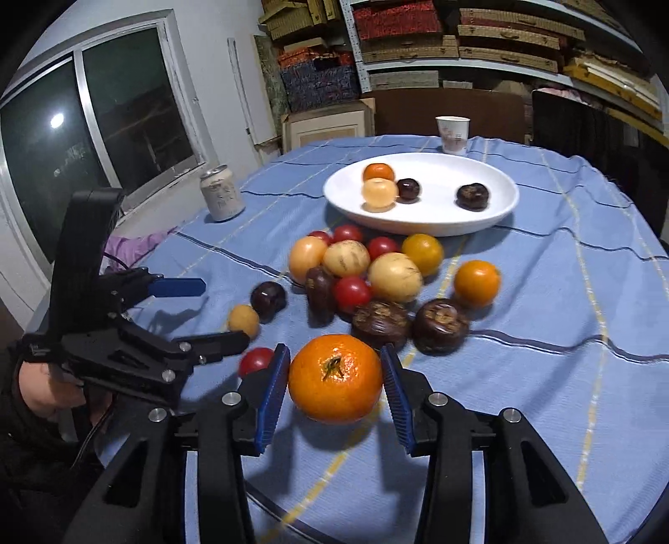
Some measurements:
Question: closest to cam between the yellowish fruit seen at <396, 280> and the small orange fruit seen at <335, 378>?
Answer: the small orange fruit

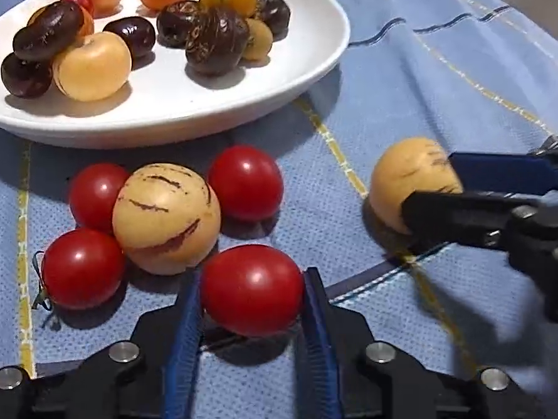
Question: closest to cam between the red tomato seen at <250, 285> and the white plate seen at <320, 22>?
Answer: the red tomato

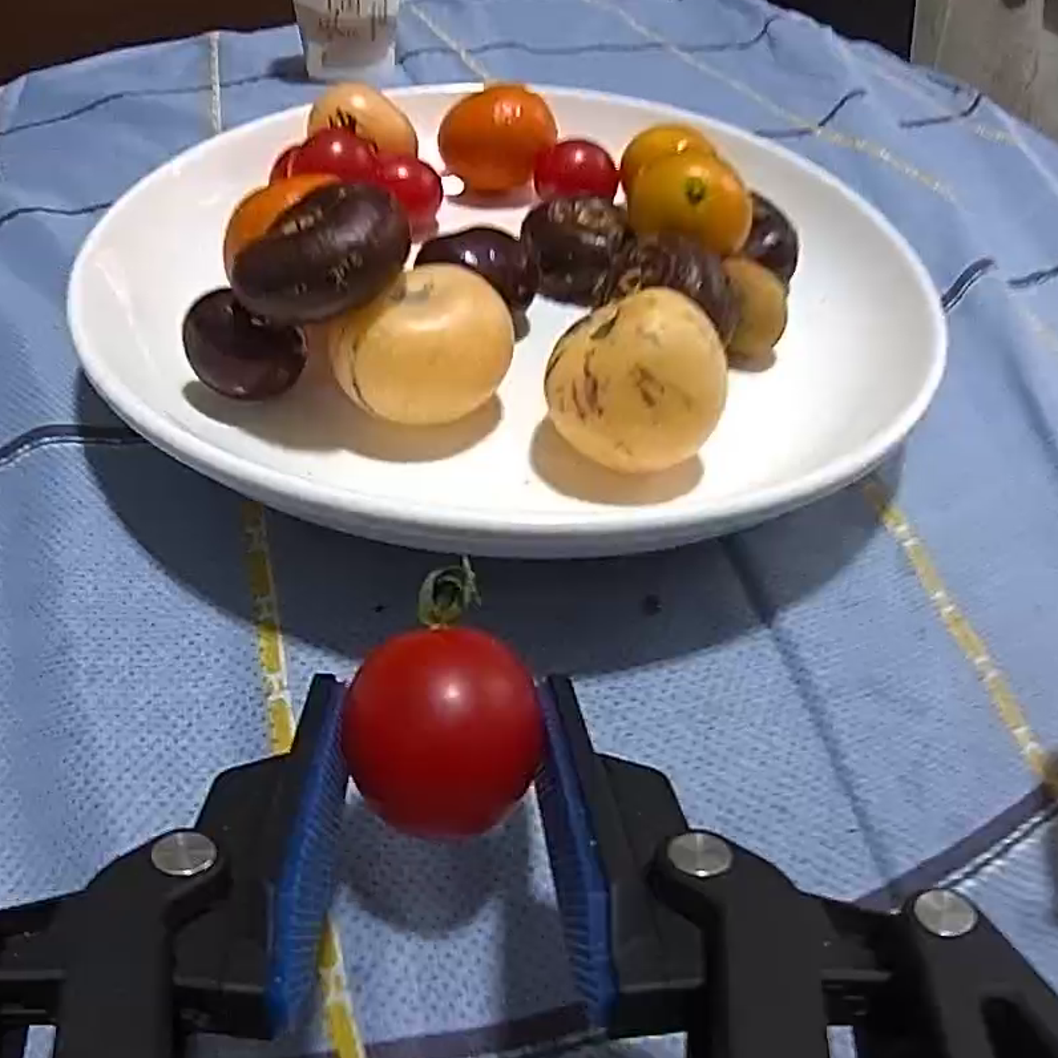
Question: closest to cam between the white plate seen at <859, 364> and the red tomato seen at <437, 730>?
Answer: the red tomato

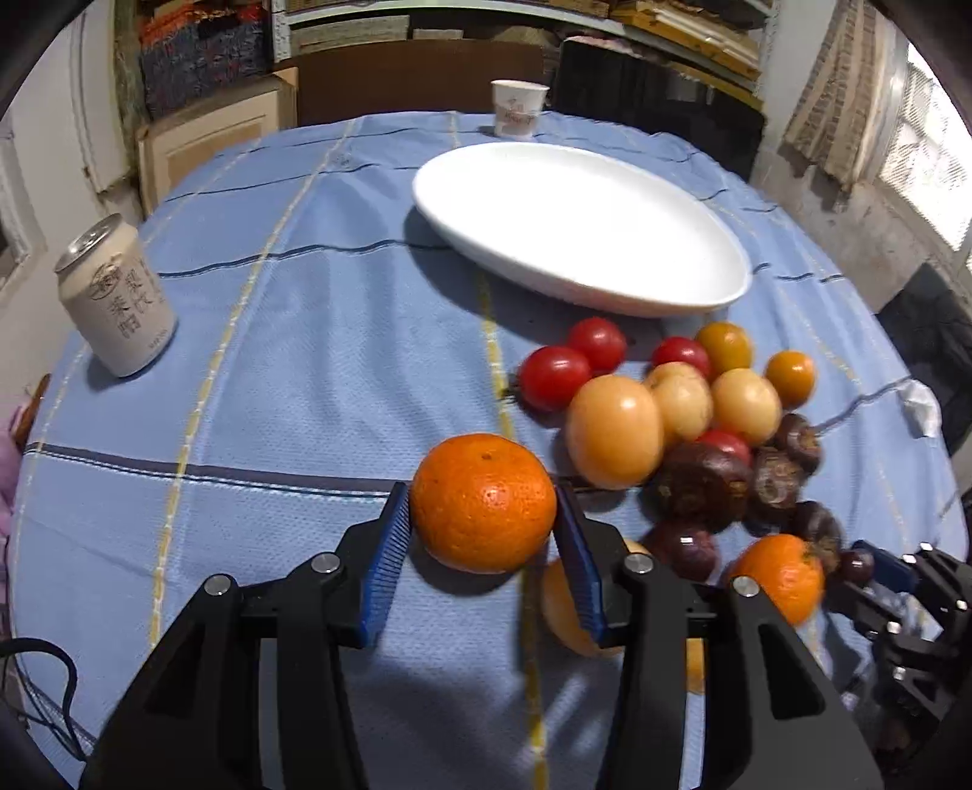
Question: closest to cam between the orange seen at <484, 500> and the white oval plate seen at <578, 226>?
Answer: the orange

